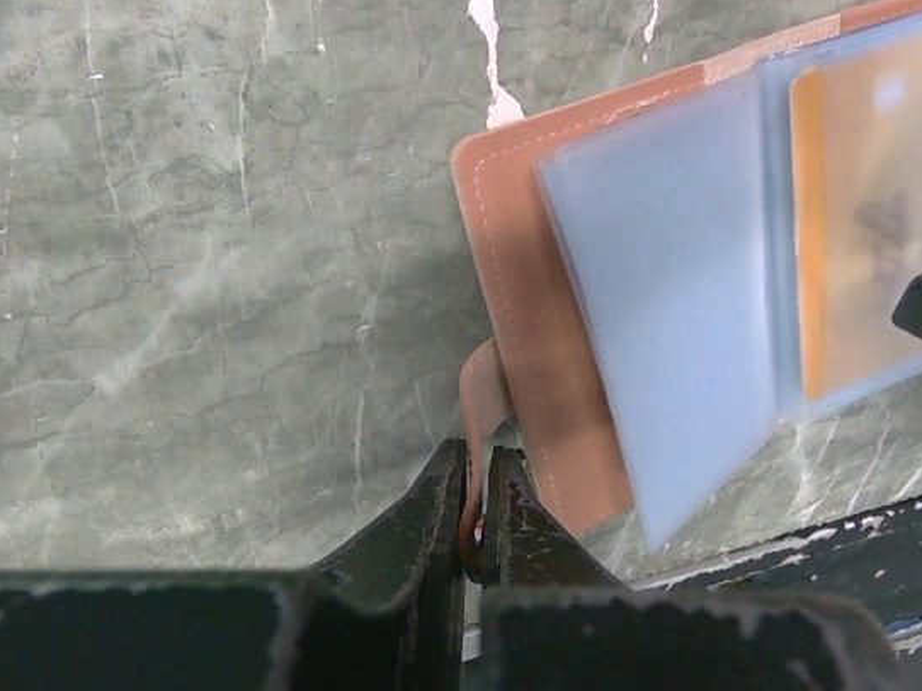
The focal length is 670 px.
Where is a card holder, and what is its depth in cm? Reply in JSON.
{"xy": [745, 228], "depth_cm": 15.2}
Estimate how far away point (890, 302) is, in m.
0.179
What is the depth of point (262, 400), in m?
0.147
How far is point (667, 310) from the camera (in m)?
0.145
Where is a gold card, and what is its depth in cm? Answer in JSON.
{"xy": [890, 121], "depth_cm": 15.7}
